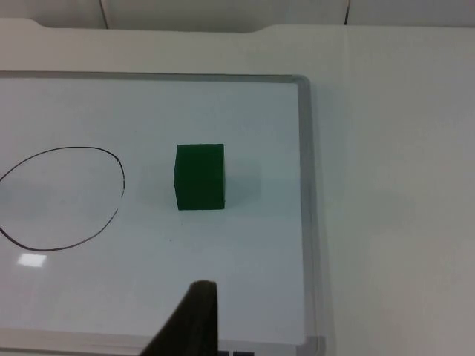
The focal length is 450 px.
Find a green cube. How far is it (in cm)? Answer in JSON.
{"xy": [198, 176], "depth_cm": 43.5}
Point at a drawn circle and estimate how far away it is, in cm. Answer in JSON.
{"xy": [61, 196], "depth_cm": 49.2}
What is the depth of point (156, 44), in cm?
69.4
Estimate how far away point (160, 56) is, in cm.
67.2
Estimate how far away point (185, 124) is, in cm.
56.2
